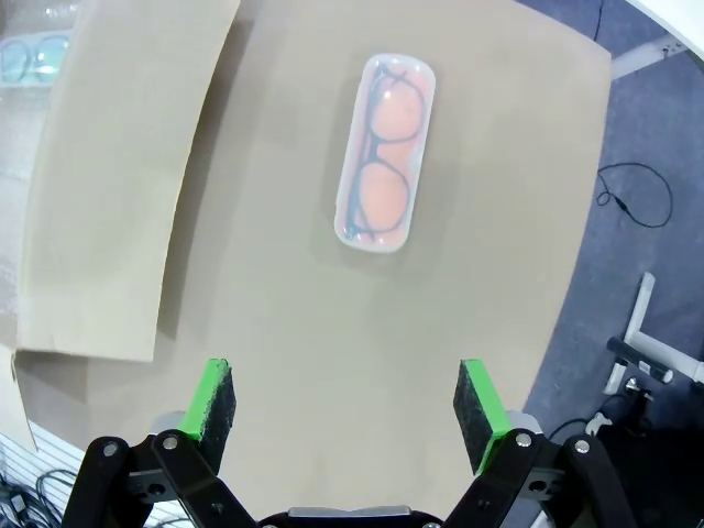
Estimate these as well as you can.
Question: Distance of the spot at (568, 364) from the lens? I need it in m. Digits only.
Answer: 1.252

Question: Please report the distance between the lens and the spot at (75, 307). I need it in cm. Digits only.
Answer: 27.0

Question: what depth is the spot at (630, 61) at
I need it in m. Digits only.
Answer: 0.549

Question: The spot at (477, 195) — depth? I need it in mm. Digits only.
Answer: 332

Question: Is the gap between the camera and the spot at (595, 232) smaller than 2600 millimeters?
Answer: Yes.

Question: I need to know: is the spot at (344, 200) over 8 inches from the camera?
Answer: Yes.

